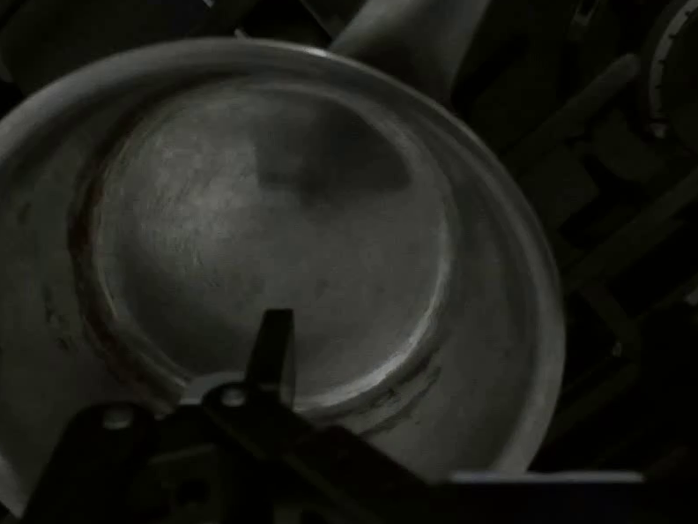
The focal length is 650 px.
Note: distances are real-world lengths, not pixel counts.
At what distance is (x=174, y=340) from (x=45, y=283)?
5.2cm

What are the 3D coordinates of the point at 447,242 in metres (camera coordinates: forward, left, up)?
(0.223, -0.034, 0.007)

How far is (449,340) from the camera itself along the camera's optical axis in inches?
8.92

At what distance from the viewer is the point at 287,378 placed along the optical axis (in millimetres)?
137

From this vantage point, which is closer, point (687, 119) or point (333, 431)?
point (333, 431)

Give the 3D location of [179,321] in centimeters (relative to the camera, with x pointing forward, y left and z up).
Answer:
(23.4, 6.2, -2.2)

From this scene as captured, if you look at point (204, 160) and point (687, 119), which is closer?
point (204, 160)

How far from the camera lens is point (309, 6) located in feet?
0.681

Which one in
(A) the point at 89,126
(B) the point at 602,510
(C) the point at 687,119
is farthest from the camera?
(C) the point at 687,119

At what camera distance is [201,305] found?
234 millimetres

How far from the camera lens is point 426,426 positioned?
8.71 inches

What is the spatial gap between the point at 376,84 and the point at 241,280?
0.120 m

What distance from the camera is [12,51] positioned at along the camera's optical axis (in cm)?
22.4

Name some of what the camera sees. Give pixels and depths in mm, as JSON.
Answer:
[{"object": "pot", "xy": [309, 235], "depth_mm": 226}]

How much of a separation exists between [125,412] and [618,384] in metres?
0.215

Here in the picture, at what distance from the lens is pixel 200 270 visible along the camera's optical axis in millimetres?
229

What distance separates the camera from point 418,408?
0.228 m

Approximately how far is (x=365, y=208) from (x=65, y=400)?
0.370 feet
